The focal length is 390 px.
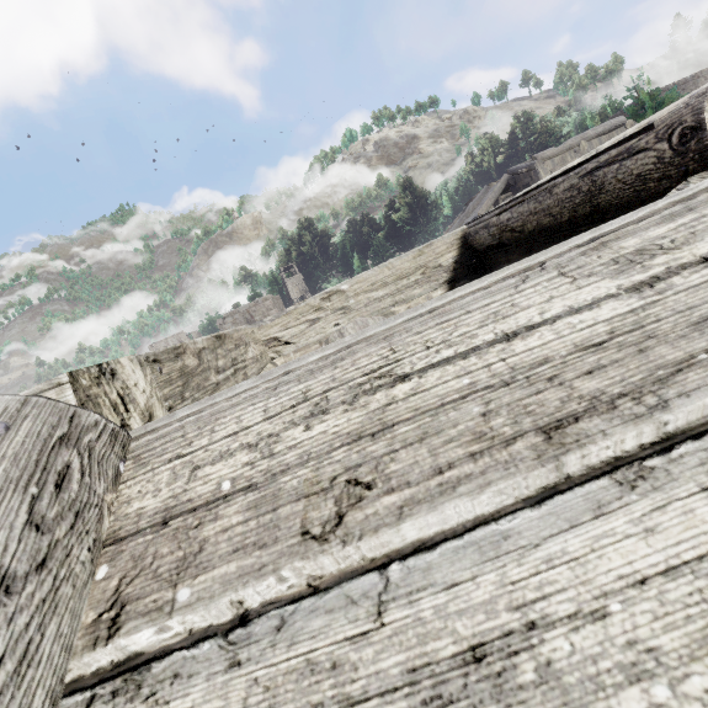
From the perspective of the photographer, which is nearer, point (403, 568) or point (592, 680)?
point (592, 680)

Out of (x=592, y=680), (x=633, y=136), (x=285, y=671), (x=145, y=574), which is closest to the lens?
(x=592, y=680)

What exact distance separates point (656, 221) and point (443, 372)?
0.73m

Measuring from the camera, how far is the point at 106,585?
31.1 inches

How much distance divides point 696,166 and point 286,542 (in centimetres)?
170

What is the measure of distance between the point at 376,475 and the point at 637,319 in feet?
2.07

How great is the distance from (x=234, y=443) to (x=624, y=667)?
789 mm

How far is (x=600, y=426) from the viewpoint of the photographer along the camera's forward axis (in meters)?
0.69

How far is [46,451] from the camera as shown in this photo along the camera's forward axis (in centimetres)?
88

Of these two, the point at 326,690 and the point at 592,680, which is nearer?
the point at 592,680

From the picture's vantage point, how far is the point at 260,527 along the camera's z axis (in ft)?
2.53

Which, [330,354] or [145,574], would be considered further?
[330,354]

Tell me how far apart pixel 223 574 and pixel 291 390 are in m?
0.44

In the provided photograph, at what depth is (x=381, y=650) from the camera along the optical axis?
56 centimetres

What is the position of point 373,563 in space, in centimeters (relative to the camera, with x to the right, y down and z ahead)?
(3, 34, 65)

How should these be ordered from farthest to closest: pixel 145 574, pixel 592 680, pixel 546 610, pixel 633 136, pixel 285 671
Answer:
1. pixel 633 136
2. pixel 145 574
3. pixel 285 671
4. pixel 546 610
5. pixel 592 680

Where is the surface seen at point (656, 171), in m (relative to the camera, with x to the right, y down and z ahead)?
(1.12, -0.68, 1.46)

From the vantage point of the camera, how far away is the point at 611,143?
1.68 m

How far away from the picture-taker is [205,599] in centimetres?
70

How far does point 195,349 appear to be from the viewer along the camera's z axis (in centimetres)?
204

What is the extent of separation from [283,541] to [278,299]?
119ft

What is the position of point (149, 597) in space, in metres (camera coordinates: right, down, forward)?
(-0.38, 0.45, 0.74)

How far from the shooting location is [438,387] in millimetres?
879
